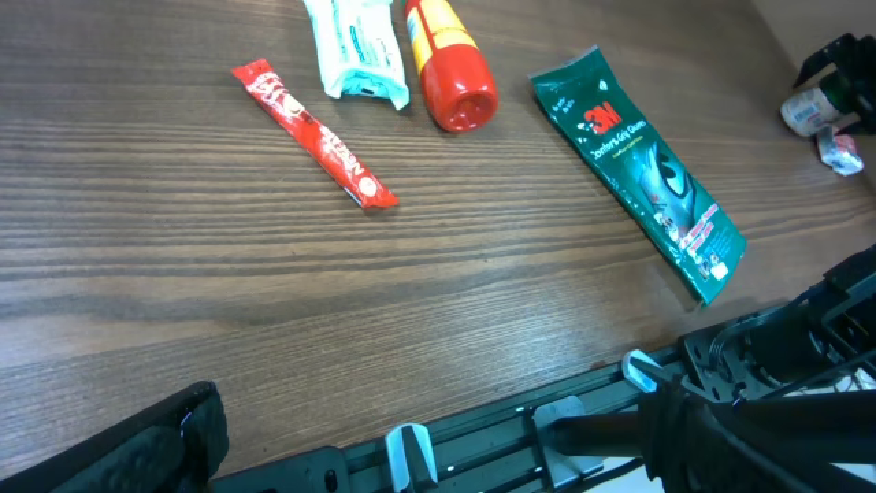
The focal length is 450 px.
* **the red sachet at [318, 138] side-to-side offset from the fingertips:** 9.0 centimetres to the left.
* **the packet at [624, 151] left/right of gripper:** Right.
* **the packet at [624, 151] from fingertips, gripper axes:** 19.5 centimetres to the right, 4.2 centimetres down and 39.4 centimetres forward.
